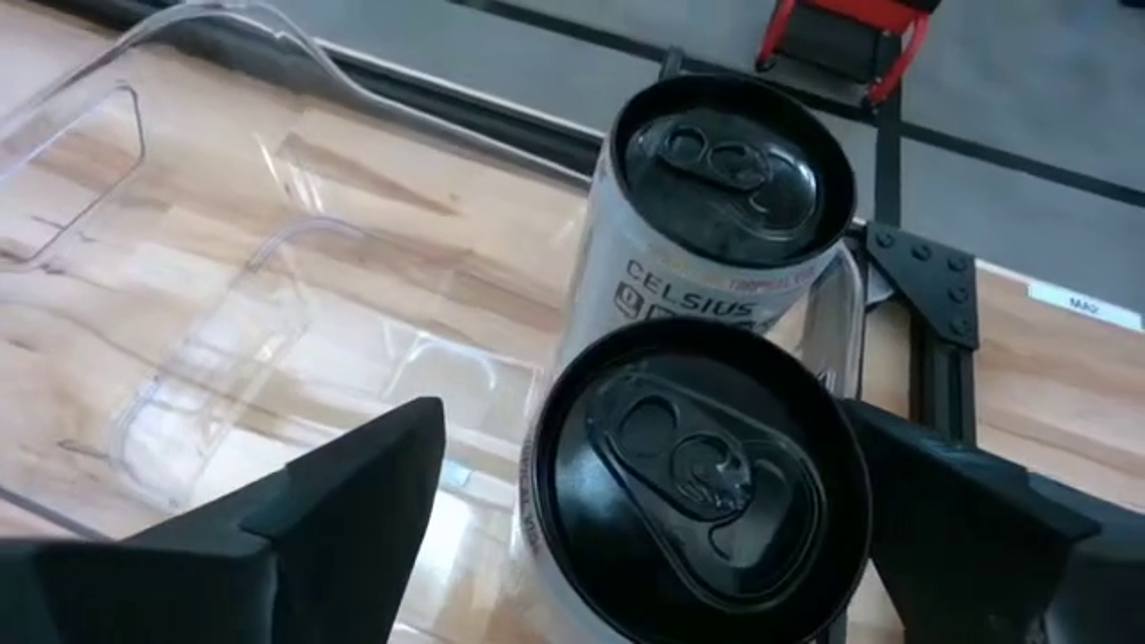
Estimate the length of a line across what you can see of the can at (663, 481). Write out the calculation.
Actual size ~ 5.5 cm
Edges: (519, 481), (868, 481)
Apparent size = 868 - 519 = 349 px
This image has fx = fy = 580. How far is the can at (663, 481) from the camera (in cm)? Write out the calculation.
Depth = focal length * actual size / apparent size = 580 * 5.5 / 349 = 9.1 cm
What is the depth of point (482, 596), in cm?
22.4
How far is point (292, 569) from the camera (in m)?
0.061
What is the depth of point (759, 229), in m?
0.121
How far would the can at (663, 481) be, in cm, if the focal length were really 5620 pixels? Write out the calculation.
Depth = focal length * actual size / apparent size = 5620 * 5.5 / 349 = 88.6 cm
